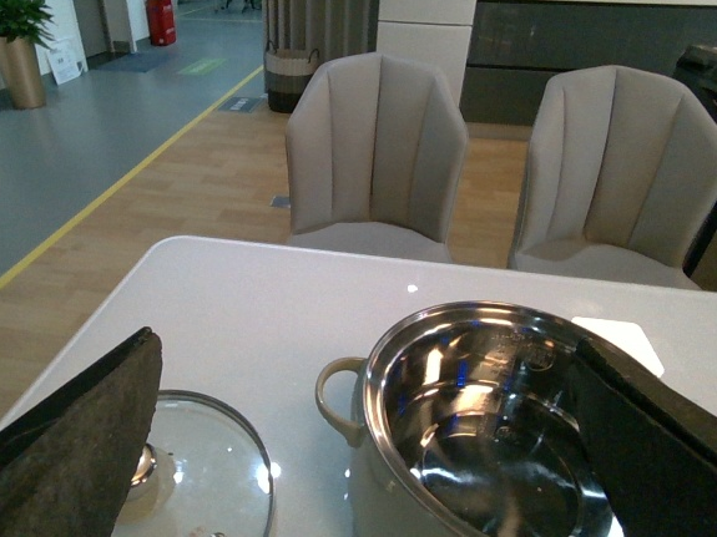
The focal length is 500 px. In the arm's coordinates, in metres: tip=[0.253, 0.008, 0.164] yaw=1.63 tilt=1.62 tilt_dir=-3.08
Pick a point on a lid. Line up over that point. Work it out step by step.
Lid: pixel (211, 480)
Going straight down, the gripper lands: below the picture
Gap right in the picture ≈ -0.101 m
Gap up in the picture ≈ 0.234 m
Picture right, in the arm's axes = (cos(yaw), sin(yaw)) = (cos(1.63), sin(1.63)) = (-0.059, 0.998)
Picture up, in the arm's axes = (-sin(yaw), cos(yaw)) = (-0.998, -0.059)
Move = gap right × picture right + gap up × picture up = -0.101 × (-0.059, 0.998) + 0.234 × (-0.998, -0.059) = (-0.228, -0.115) m
New position = tip + move = (0.253, 0.008) + (-0.228, -0.115) = (0.025, -0.107) m
Length of the move = √((-0.228)² + (-0.115)²) = 0.255 m
Lined up already (within 0.02 m)? 0.255 ≥ 0.02, so no
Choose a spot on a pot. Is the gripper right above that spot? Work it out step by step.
Pot: pixel (463, 430)
Going straight down, the gripper lands: below the picture
Gap right in the picture ≈ 0.133 m
Gap up in the picture ≈ 0.249 m
Picture right, in the arm's axes = (cos(yaw), sin(yaw)) = (cos(1.63), sin(1.63)) = (-0.059, 0.998)
Picture up, in the arm's axes = (-sin(yaw), cos(yaw)) = (-0.998, -0.059)
Move = gap right × picture right + gap up × picture up = 0.133 × (-0.059, 0.998) + 0.249 × (-0.998, -0.059) = (-0.256, 0.118) m
New position = tip + move = (0.253, 0.008) + (-0.256, 0.118) = (-0.003, 0.126) m
Length of the move = √((-0.256)² + 0.118²) = 0.282 m
Lined up (within 0.02 m)? 0.282 ≥ 0.02, so no
